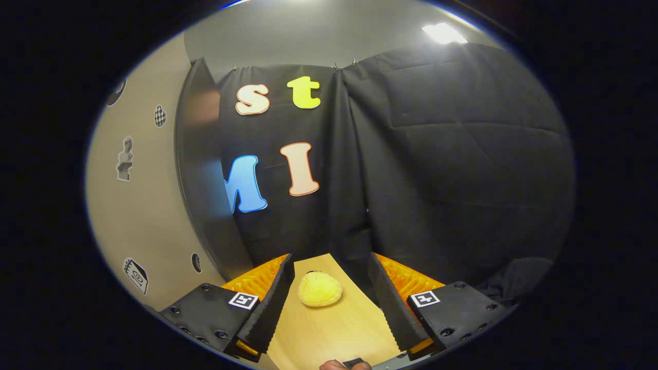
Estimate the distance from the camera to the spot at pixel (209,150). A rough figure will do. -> Roughly 37cm.
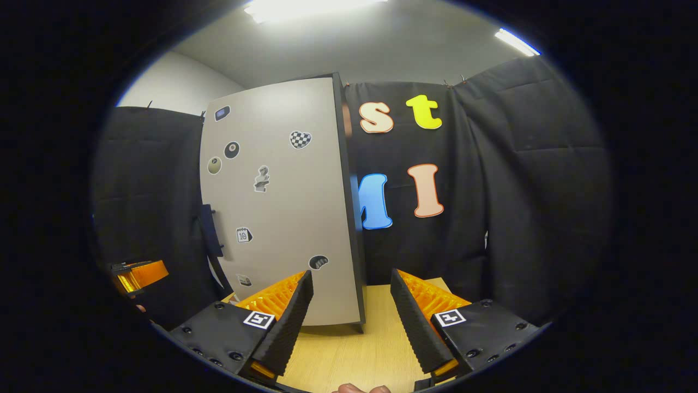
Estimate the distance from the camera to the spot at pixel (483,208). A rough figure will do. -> Roughly 67cm.
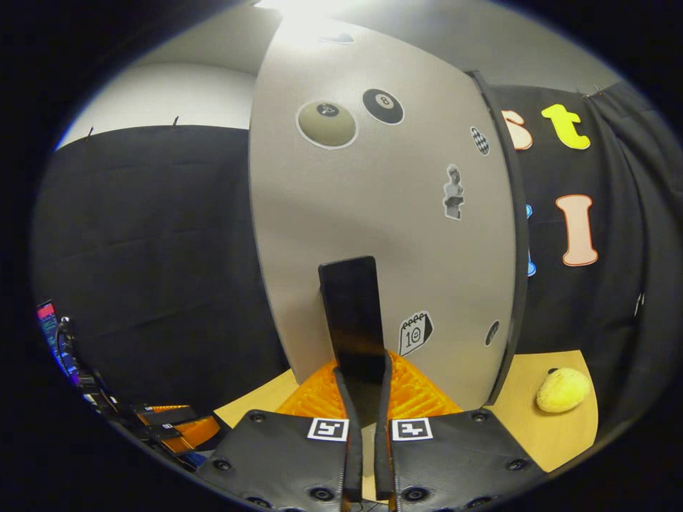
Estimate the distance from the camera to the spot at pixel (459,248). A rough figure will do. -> Roughly 19cm.
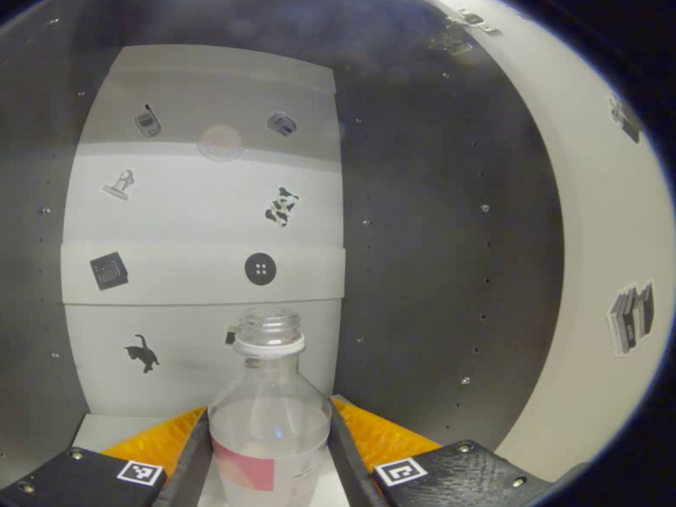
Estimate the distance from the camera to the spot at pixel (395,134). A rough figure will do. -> Roughly 29cm.
